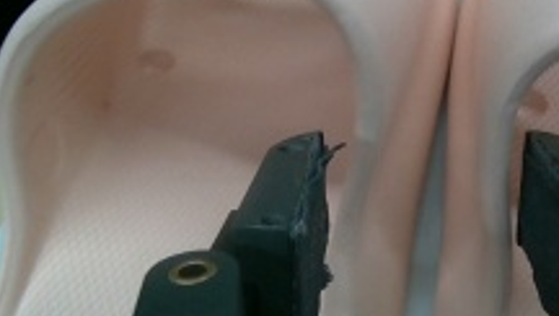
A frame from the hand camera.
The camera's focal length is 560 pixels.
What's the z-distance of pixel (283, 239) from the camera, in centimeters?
7.4 cm.
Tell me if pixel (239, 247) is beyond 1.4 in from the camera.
Yes.
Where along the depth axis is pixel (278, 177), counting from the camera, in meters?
0.087 m.
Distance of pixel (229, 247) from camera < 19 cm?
Yes.
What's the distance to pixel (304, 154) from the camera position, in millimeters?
94 mm.
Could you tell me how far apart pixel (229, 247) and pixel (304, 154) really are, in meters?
0.025 m.
